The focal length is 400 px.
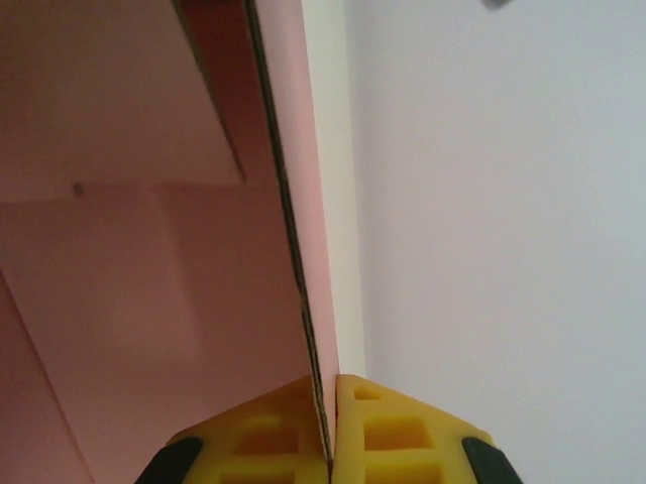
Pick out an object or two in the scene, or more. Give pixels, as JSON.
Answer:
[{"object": "plain pink thin-card paper box", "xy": [152, 251]}]

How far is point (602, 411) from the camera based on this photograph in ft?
1.671

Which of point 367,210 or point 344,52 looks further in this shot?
point 367,210

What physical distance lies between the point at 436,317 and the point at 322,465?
0.527 metres

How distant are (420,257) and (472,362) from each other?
17.1cm

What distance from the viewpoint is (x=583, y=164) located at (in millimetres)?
432

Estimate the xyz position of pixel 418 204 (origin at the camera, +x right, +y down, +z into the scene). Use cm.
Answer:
(12.2, -4.9, 51.6)

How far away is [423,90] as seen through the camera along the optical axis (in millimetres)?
470

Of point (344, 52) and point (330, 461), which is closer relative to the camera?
point (330, 461)

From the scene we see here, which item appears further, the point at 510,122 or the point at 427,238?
the point at 427,238

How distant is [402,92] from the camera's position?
47.9 centimetres

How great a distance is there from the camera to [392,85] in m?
0.481

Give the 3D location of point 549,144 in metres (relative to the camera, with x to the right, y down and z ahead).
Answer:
(0.252, -0.109, 0.438)

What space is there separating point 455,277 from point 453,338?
0.093 metres

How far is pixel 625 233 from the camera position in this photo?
0.437 meters

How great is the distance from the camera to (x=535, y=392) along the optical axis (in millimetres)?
536

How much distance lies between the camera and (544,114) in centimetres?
43.1

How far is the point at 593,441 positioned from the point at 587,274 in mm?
242
